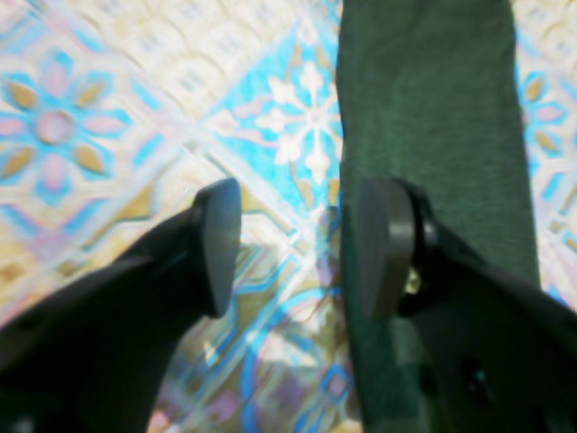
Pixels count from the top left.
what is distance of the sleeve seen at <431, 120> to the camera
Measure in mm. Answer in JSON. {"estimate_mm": 171}
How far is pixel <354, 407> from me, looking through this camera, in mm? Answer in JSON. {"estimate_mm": 147}
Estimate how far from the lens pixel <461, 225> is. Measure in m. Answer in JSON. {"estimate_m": 0.16}
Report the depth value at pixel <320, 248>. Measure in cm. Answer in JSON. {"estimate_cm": 16}
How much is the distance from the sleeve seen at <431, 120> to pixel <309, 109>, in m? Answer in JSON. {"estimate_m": 0.07}
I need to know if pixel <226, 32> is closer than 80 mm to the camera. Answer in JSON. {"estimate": false}
